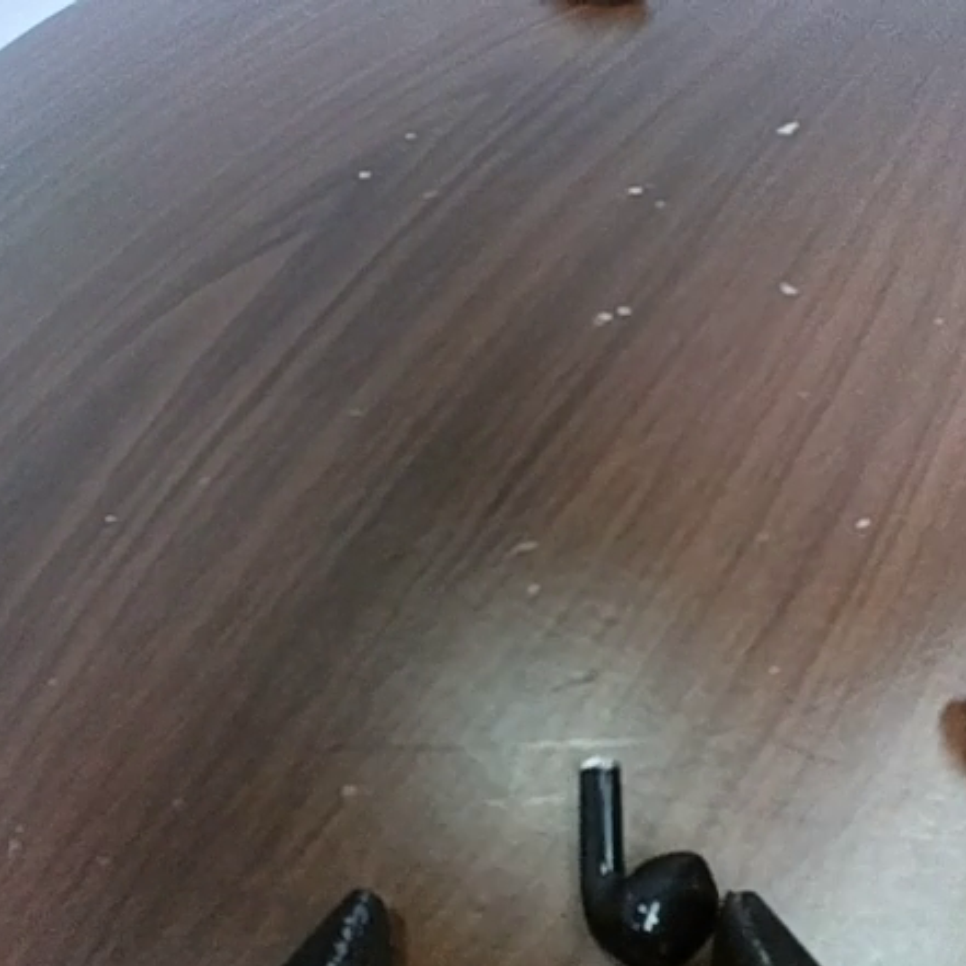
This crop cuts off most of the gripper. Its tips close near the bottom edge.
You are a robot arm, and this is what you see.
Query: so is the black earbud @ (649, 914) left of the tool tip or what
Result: nope
